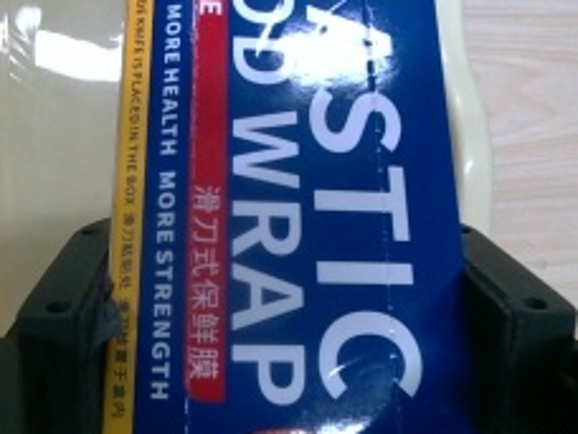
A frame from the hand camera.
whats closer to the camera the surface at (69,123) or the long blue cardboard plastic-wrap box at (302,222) The long blue cardboard plastic-wrap box at (302,222)
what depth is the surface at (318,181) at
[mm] 90 mm
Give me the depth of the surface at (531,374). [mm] 80 mm
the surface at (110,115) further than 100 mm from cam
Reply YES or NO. YES
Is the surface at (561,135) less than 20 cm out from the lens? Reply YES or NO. NO
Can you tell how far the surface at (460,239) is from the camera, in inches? 3.6 in
